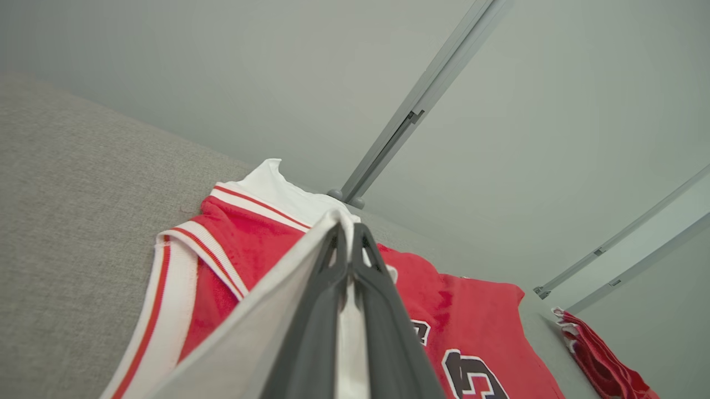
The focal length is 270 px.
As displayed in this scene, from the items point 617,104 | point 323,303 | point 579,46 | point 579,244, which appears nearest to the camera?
point 323,303

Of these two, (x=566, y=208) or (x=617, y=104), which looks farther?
(x=566, y=208)

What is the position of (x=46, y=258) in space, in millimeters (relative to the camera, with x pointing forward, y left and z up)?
(130, 154, -33)

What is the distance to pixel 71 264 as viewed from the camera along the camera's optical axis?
13.5 centimetres

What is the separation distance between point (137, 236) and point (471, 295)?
30.8 centimetres

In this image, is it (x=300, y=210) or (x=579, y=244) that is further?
(x=579, y=244)

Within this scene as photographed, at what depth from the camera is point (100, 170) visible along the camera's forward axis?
0.19m

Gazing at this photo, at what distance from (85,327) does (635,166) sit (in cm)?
117.7

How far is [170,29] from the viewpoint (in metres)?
0.43

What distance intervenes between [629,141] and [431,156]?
575 mm

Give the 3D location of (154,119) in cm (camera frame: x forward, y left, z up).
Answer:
(49.9, 36.7, 13.4)

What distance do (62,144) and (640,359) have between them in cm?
154.6

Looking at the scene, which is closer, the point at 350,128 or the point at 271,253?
the point at 271,253

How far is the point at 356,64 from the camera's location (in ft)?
1.69

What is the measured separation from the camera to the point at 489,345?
260mm

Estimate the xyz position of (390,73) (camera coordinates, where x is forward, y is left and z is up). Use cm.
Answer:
(53.8, -7.2, 23.3)

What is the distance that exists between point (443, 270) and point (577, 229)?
83.8cm

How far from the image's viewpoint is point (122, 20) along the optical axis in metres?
0.41

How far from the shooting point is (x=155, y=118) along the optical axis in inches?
19.62

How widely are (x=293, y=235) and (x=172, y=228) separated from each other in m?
0.09

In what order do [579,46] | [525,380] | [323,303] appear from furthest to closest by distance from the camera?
[579,46] → [525,380] → [323,303]

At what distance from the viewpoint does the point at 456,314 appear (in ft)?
0.85

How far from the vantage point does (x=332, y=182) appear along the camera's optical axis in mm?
662
